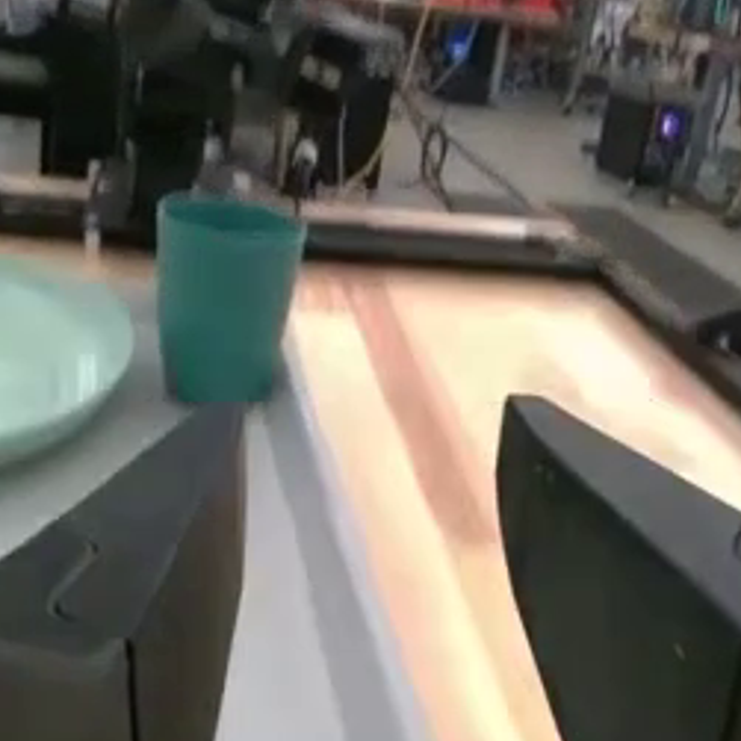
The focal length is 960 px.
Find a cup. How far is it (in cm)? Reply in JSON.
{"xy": [228, 296], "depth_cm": 49.4}
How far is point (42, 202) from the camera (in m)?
0.803
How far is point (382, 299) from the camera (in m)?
0.718
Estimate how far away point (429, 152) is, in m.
4.630
